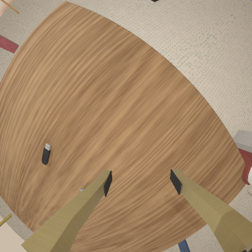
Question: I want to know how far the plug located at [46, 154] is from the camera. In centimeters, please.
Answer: 22 cm

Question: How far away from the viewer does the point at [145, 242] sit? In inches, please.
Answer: 9 in

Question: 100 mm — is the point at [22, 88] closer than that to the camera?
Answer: no

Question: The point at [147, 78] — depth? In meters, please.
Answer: 0.20 m

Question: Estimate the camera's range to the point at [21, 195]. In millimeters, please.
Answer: 256 mm

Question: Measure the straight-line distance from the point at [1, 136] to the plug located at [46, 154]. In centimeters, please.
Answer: 23 cm

